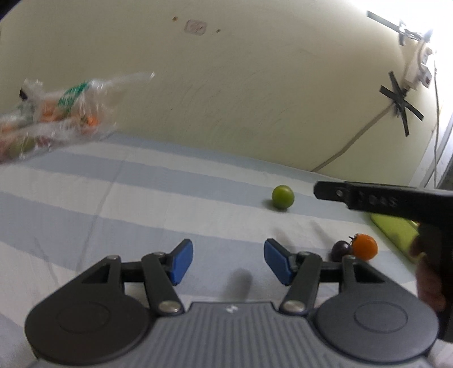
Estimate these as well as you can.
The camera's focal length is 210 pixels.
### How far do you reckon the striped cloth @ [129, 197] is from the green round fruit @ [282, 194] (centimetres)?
Measured in 3D, the distance from the striped cloth @ [129, 197] to the green round fruit @ [282, 194] is 17.6 centimetres.

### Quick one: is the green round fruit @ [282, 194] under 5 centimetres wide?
yep

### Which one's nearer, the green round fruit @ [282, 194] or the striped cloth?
Depth-wise, of the green round fruit @ [282, 194] and the striped cloth, the nearer is the striped cloth.

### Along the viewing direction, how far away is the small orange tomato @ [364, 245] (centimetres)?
The small orange tomato @ [364, 245] is at a depth of 20.6 centimetres.

